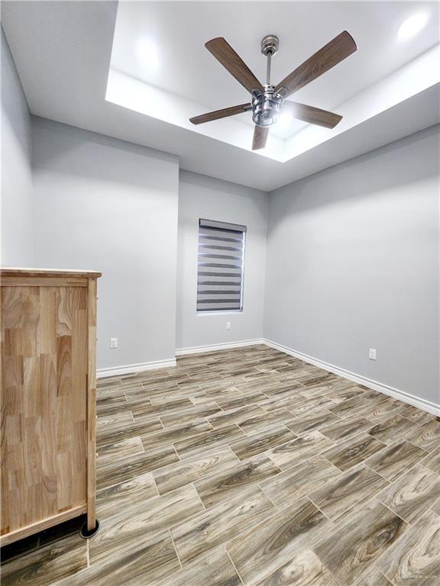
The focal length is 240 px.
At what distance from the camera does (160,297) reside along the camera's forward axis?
305cm

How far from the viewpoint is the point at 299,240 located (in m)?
3.63

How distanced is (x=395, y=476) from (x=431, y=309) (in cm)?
156

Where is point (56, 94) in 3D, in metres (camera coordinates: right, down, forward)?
(-1.37, -1.67, 2.01)

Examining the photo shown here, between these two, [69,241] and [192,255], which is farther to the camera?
[192,255]

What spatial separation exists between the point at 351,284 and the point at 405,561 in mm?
2406

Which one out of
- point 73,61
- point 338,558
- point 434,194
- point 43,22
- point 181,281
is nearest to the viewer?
point 338,558

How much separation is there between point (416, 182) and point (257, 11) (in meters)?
2.01

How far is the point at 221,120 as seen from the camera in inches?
103

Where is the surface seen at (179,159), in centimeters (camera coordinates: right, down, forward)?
(-52, -172, 309)

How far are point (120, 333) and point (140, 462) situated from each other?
1586mm

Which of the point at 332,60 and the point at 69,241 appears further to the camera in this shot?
the point at 69,241

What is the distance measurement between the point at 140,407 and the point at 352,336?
2.48m

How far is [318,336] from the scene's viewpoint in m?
3.31

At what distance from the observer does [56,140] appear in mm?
2414

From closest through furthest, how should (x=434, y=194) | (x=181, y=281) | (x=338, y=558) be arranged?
(x=338, y=558)
(x=434, y=194)
(x=181, y=281)

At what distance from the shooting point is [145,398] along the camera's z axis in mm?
2293

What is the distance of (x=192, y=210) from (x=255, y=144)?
1437 millimetres

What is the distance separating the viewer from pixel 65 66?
1.75m

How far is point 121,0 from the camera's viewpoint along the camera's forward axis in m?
1.57

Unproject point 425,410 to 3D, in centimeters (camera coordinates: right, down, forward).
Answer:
(192, 110, 225)

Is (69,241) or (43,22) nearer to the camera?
(43,22)

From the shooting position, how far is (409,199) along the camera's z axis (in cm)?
242
